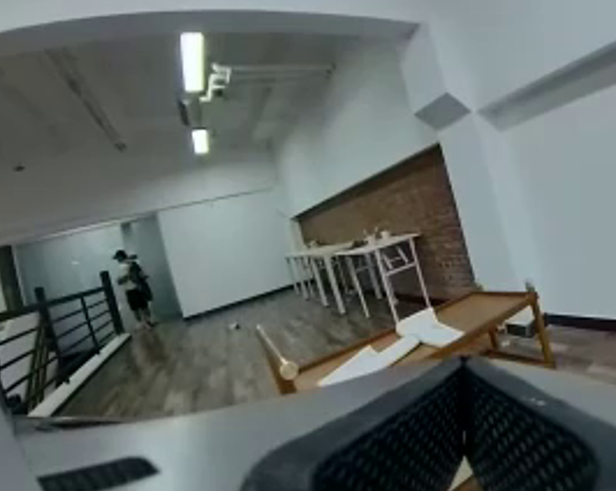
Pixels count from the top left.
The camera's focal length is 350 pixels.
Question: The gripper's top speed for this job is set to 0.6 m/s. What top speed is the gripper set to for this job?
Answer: The gripper's top speed is set to 0.6 m/s.

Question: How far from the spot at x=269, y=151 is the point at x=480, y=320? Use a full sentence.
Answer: Taking depth into account, the point at x=480, y=320 and the spot at x=269, y=151 are 6.55 meters apart.

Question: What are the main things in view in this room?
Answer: A person, a black railing, white-topped tables, a wooden-framed table with white items on it, ceiling lights and dark gripper parts are in view.

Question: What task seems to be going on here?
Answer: Possibly handling the white items

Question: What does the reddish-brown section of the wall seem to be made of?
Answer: Brick

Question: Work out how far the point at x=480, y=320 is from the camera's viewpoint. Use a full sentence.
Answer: The point at x=480, y=320 has a depth from the camera of 0.81 meters.

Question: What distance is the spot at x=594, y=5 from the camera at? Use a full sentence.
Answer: The distance from the camera to the spot at x=594, y=5 comes out to 0.92 meters.

